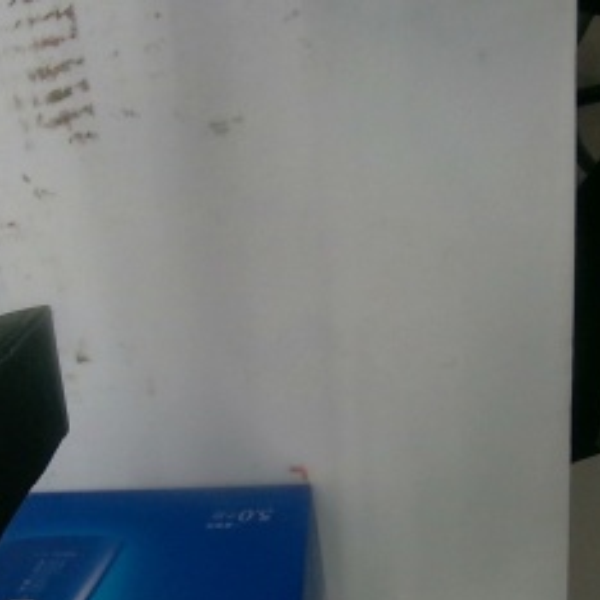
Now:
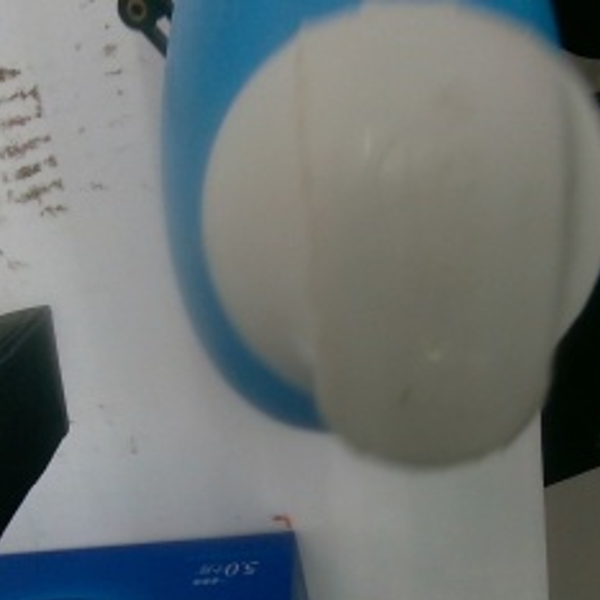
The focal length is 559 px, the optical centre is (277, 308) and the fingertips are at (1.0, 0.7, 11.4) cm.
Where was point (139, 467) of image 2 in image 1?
[156, 408]
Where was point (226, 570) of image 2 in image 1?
[240, 516]
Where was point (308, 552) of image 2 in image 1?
[323, 505]
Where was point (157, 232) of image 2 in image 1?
[187, 163]
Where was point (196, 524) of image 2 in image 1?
[210, 469]
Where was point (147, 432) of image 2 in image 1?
[166, 374]
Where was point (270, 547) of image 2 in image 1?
[285, 498]
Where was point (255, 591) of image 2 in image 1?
[268, 538]
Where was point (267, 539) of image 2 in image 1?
[283, 491]
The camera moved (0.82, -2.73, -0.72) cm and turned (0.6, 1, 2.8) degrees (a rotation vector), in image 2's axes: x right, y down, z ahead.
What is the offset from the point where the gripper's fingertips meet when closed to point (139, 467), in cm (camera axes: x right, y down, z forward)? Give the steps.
Match in image 1: (156, 408)
Lens distortion: small
Without the rotation = (156, 408) rotated by (-0.6, -1, -2.8) degrees = (151, 421)
Disparity in y = 421 - 467 = -46 px
Pixels from centre = 421 - 308 = 113 px
Depth = (focal length * move down - pixels from centre * move ahead) / disparity = (559 * (-2.73) - 113 * (-0.72)) / (-46) = (-1526.07 - (-81.36)) / (-46) = -1444.71 / (-46) = 31.4 cm
Right of the camera = (x - centre x) * depth / focal length = (139 - 277) * 31.4 / 559 = -7.8 cm
Down from the camera = (y - centre y) * depth / focal length = (467 - 308) * 31.4 / 559 = 8.9 cm
From the fingertips = (right, down, depth) - fingertips = (-7.8, 8.9, 31.4) - (1.0, 0.7, 11.4) = (-8.8, 8.2, 20.0) cm
Is that point where the fingertips would close? no
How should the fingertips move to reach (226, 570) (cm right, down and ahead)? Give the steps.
Match in image 1: (240, 516)
Lens distortion: small
Without the rotation = (240, 516) rotated by (-0.6, -1, -2.8) degrees = (240, 525)
Disparity in y = 525 - 570 = -45 px
Pixels from centre = 525 - 308 = 217 px
Depth = (focal length * move down - pixels from centre * move ahead) / disparity = (559 * (-2.73) - 217 * (-0.72)) / (-45) = (-1526.07 - (-156.24)) / (-45) = -1369.83 / (-45) = 30.4 cm
Right of the camera ~ -2.8 cm
Down from the camera ~ 14.4 cm
From the fingertips = (right, down, depth) - fingertips = (-2.8, 14.4, 30.4) - (1.0, 0.7, 11.4) = (-3.8, 13.7, 19.0) cm
Is that point where the fingertips would close? no
